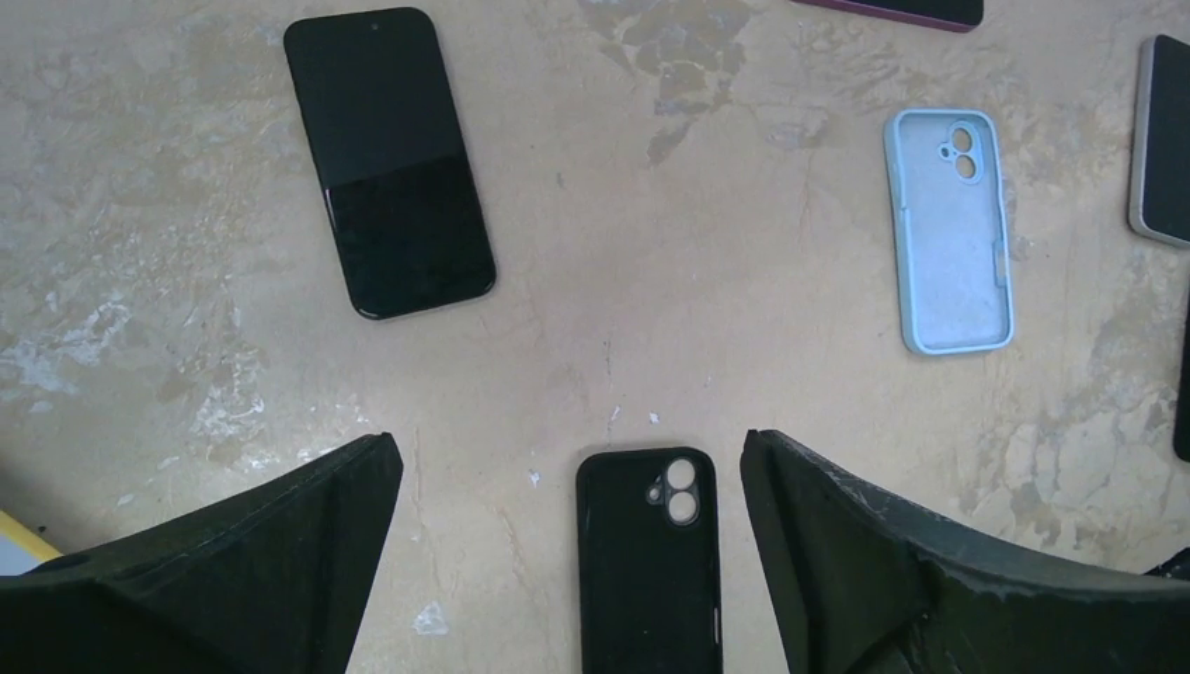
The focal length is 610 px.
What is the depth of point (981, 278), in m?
0.382
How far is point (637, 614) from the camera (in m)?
0.319
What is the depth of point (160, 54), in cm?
27.6
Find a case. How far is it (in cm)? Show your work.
Location: (947, 207)
Edges: (938, 110), (961, 351)
Span in pixels = sqrt((961 - 938)^2 + (351 - 110)^2) = 242 px
True span: about 15.3 cm
Depth = focal length * true span / span in pixels = 610 * 15.3 / 242 = 38.6 cm
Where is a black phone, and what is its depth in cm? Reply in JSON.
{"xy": [1158, 204], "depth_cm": 41.4}
